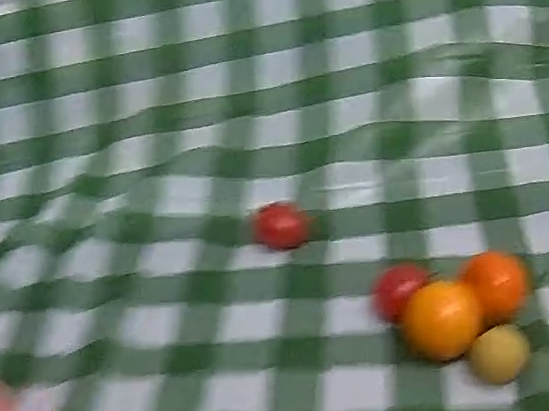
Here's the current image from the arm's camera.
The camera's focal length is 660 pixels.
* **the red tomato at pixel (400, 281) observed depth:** 358 mm
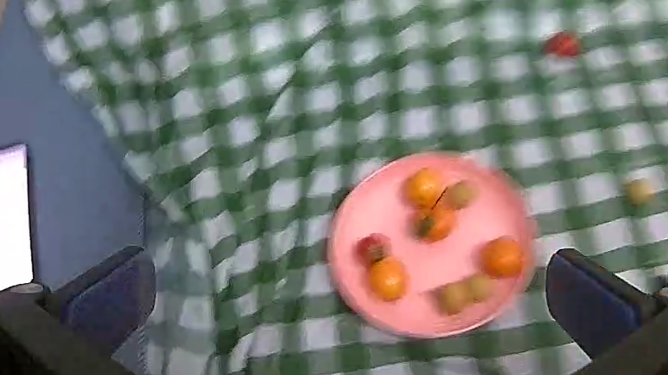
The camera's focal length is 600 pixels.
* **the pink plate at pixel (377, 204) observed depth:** 613 mm
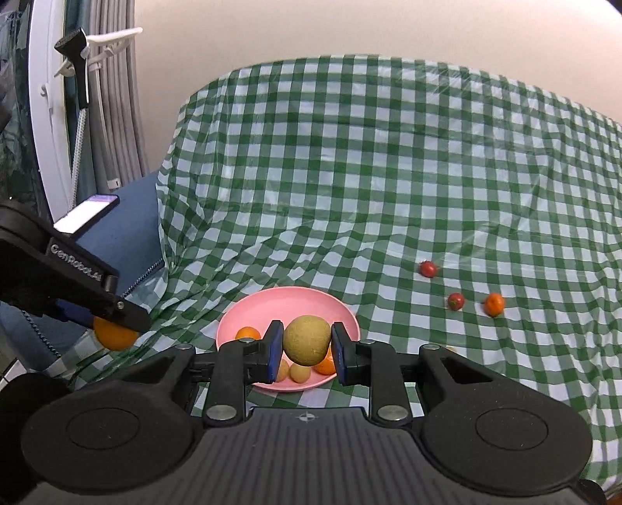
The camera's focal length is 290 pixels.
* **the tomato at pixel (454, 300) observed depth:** 441 mm
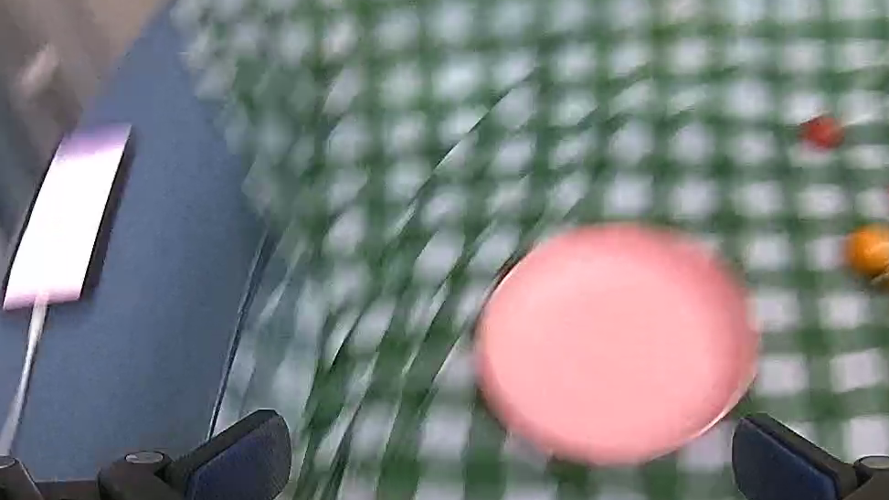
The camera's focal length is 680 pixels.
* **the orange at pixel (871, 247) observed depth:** 498 mm
